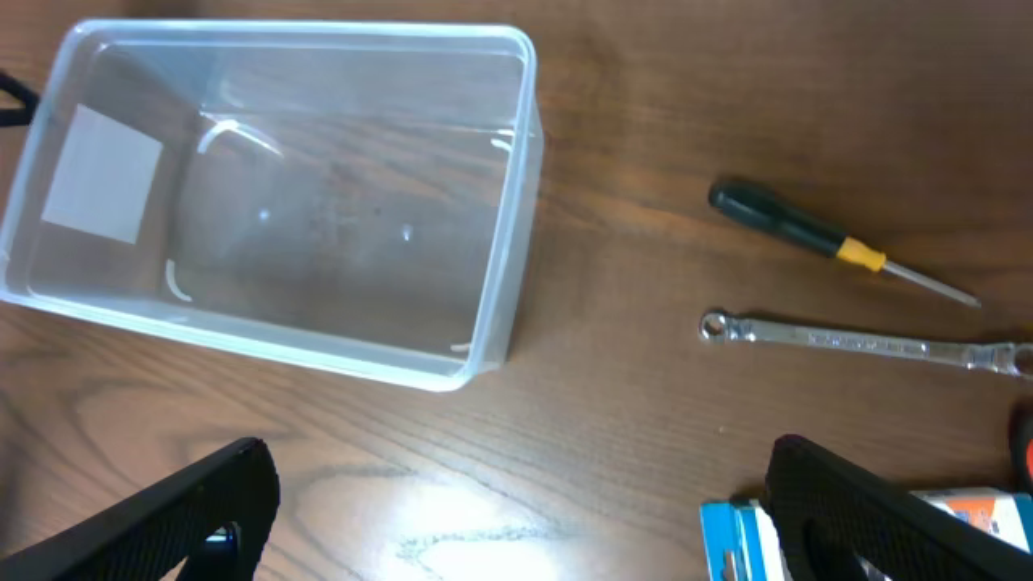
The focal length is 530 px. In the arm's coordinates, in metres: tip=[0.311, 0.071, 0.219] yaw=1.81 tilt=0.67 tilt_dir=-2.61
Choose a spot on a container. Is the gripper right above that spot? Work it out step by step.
Container: at (270, 207)
Spot straight below the gripper: (598, 422)
Error right in the image: about -0.240 m
Error up in the image: about 0.154 m
Image right, in the arm's axes = (cos(yaw), sin(yaw)) = (cos(1.81), sin(1.81)) = (-0.237, 0.972)
Image up, in the arm's axes = (-sin(yaw), cos(yaw)) = (-0.972, -0.237)
Move = error right * image right + error up * image up = -0.240 * (-0.237, 0.972) + 0.154 * (-0.972, -0.237) = (-0.093, -0.270) m
Goal = tip + move = (0.311, 0.071) + (-0.093, -0.270) = (0.218, -0.199) m
Distance to move = sqrt((-0.093)^2 + (-0.270)^2) = 0.286 m
Lined up (within 0.02 m)? 0.286 >= 0.02, so no
